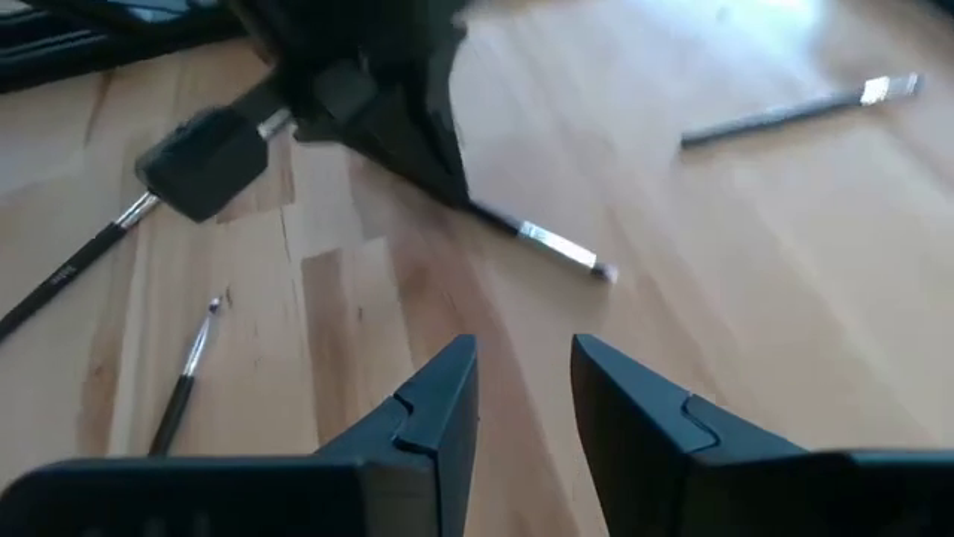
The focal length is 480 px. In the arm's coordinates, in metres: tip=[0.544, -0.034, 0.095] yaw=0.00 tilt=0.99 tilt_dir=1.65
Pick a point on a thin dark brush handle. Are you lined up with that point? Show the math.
Thin dark brush handle: pixel (108, 237)
Spot straight below the gripper: (546, 457)
Error right in the picture ≈ -0.228 m
Error up in the picture ≈ 0.116 m
Picture right, in the arm's axes = (cos(yaw), sin(yaw)) = (cos(0.00), sin(0.00)) = (1.000, 0.000)
Picture up, in the arm's axes = (-sin(yaw), cos(yaw)) = (0.000, 1.000)
Move = error right × picture right + error up × picture up = -0.228 × (1.000, 0.000) + 0.116 × (0.000, 1.000) = (-0.228, 0.116) m
Goal = tip + move = (0.544, -0.034) + (-0.228, 0.116) = (0.316, 0.082) m
Distance to move = √((-0.228)² + 0.116²) = 0.256 m
Lined up (within 0.02 m)? 0.256 ≥ 0.02, so no
